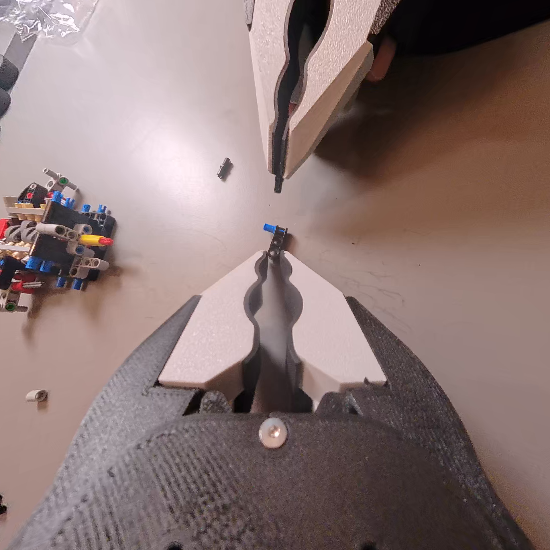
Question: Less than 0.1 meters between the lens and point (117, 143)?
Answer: no

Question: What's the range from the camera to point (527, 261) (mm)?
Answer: Estimated at 126 millimeters.

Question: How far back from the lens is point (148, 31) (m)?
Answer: Close to 0.249 meters.

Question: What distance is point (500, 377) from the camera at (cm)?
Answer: Its depth is about 11.7 centimeters.

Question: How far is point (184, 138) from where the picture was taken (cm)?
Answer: 20.1 centimeters or so.

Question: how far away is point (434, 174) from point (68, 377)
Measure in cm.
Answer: Approximately 28.9 centimeters.

